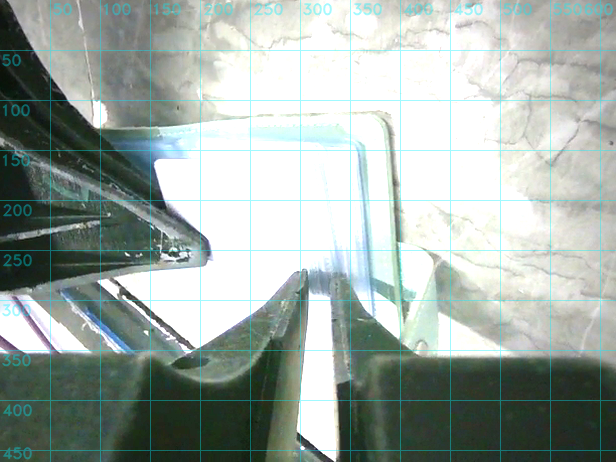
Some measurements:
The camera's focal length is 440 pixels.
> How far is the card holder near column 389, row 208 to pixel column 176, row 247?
about 86 mm
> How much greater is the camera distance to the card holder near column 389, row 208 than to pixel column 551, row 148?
about 33 mm
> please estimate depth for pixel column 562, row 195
about 105 mm
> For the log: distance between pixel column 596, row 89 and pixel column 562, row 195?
about 26 mm
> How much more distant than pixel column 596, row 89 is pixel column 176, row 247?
about 81 mm
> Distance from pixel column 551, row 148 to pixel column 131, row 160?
about 166 mm
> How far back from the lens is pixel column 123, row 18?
about 189 mm
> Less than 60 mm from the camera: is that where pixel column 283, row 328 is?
no
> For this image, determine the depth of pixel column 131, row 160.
about 196 mm
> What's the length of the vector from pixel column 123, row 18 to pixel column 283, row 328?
about 164 mm
